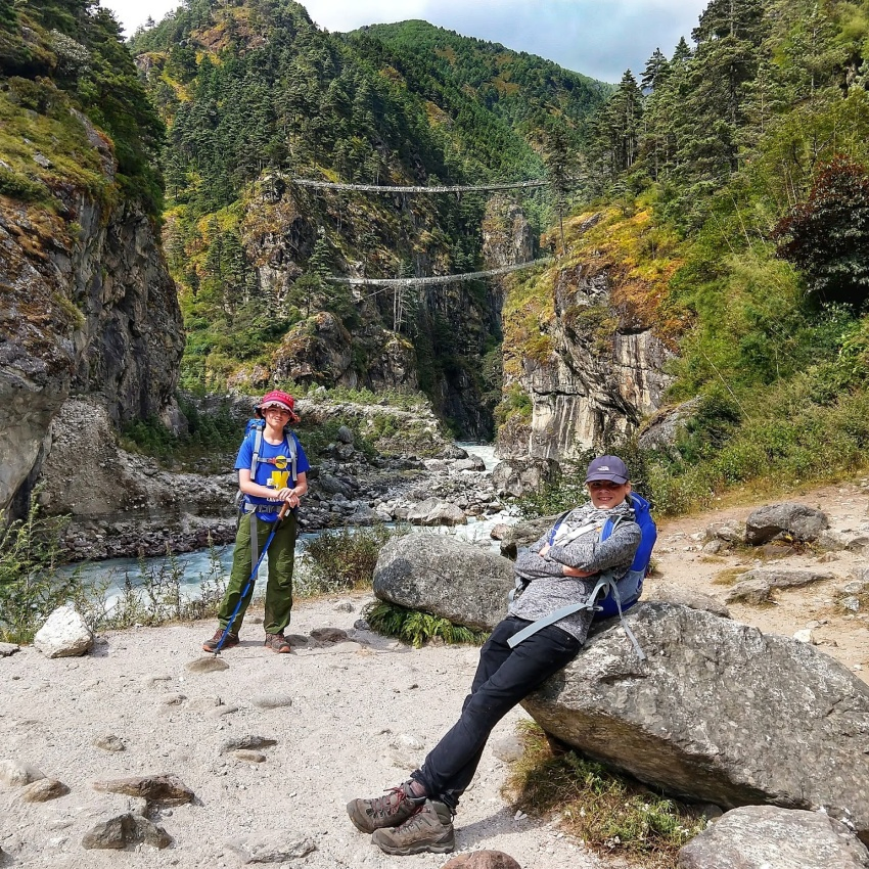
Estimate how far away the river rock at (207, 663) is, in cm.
484.0
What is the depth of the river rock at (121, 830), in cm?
262.5
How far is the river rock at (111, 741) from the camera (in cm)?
347.7
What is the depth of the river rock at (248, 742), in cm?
363.7
